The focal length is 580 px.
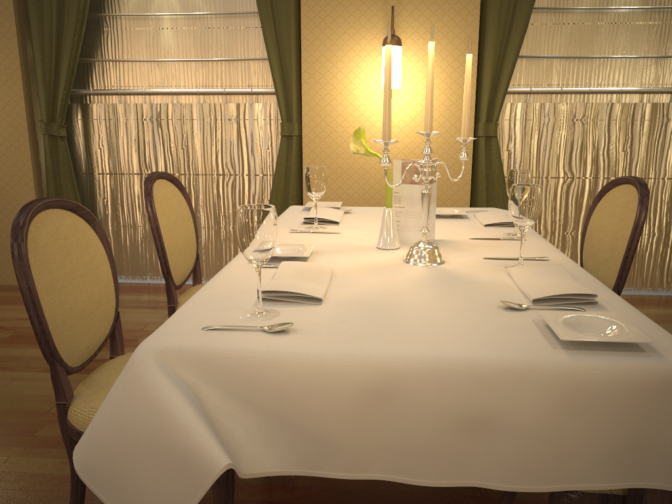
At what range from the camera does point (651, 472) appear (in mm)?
1037

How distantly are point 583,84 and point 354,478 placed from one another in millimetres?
3443

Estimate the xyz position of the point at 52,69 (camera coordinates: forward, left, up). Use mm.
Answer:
(3794, 1846, 1187)

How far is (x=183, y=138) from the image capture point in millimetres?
3995

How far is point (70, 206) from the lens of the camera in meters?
1.61

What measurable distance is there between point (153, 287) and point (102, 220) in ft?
2.00

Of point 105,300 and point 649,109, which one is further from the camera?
point 649,109

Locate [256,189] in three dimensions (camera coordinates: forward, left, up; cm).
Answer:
(402, 55, 43)

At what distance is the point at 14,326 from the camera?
3309mm

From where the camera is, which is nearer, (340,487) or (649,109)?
(340,487)

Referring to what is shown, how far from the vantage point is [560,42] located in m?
3.70

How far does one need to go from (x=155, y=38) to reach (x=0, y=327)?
2.07 metres

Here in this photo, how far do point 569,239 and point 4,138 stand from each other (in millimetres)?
3848

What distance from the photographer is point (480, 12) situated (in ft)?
11.7

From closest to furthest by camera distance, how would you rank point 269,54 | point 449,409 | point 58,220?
point 449,409, point 58,220, point 269,54

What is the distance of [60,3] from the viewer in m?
3.70

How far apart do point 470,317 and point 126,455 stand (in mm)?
702

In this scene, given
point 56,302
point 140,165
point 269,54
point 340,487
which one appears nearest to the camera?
point 56,302

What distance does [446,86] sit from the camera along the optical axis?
11.8 ft

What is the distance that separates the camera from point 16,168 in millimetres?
3938

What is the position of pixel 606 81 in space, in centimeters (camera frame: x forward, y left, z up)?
(373, -173, 109)

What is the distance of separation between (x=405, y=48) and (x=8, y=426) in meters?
2.88

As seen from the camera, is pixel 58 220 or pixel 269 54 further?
pixel 269 54
